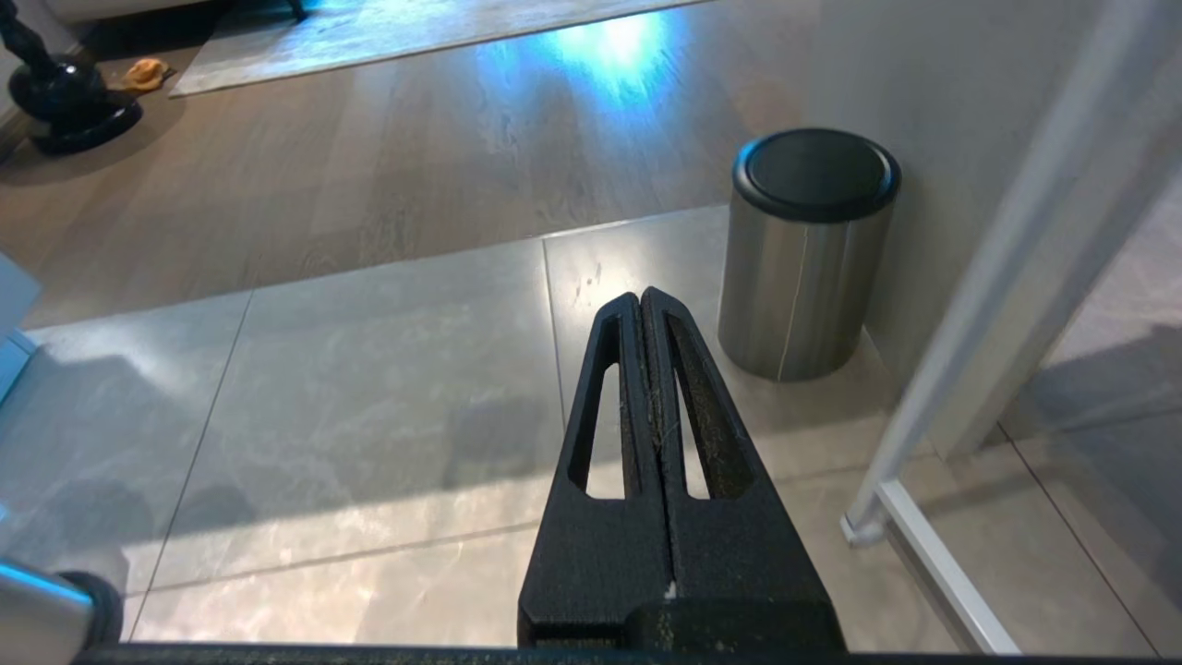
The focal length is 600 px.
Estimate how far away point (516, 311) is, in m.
1.06
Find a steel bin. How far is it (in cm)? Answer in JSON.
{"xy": [802, 254], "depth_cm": 73.3}
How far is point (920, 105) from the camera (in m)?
0.70
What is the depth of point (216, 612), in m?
0.77
